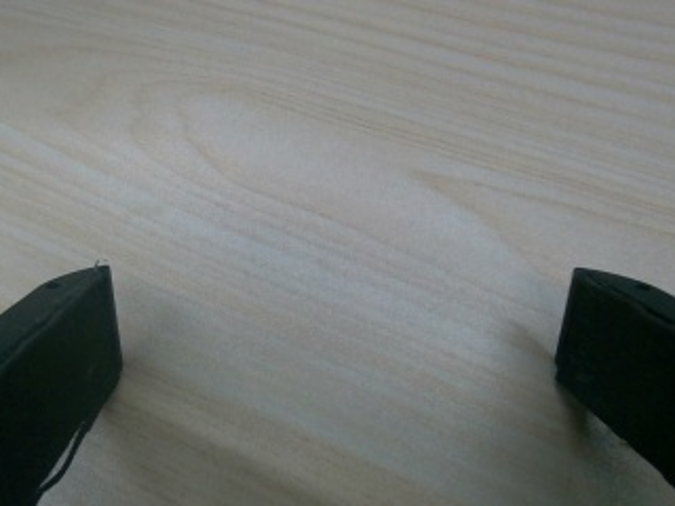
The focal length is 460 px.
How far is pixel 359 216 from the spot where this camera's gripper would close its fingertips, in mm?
19

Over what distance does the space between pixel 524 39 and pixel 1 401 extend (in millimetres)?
163

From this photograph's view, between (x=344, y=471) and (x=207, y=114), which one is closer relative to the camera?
(x=344, y=471)

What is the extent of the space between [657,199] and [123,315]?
136 mm

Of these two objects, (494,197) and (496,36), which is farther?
(496,36)

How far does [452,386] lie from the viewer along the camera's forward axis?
3.90 inches

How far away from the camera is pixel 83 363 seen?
2.64 inches

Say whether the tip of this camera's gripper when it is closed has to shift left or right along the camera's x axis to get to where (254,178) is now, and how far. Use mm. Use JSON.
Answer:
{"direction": "left", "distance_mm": 20}

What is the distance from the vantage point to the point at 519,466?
93mm

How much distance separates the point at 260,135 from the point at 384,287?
0.178 feet

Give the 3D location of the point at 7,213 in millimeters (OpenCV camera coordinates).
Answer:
(-83, -10, 108)

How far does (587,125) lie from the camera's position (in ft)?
0.443

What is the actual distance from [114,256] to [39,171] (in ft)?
0.115

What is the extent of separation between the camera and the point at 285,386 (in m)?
0.096

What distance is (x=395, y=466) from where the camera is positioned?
9.1 cm

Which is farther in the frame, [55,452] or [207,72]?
[207,72]

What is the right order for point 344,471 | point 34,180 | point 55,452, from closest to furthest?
1. point 55,452
2. point 344,471
3. point 34,180

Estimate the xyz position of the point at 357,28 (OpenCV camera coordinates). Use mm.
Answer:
(6, -72, 147)

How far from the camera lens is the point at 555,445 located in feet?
0.313

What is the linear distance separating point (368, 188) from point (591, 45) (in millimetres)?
91

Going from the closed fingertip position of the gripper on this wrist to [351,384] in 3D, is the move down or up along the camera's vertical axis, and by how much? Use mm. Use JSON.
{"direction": "down", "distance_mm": 19}

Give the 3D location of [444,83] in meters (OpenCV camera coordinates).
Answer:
(0.031, -0.050, 0.138)

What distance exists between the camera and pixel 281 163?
12.1 centimetres

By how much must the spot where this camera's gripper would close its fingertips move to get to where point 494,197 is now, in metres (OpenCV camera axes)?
(0.042, -0.023, 0.009)

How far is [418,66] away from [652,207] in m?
0.074

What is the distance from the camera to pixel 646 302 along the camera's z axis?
0.076 metres

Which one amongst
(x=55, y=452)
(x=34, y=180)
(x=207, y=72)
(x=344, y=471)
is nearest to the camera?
(x=55, y=452)
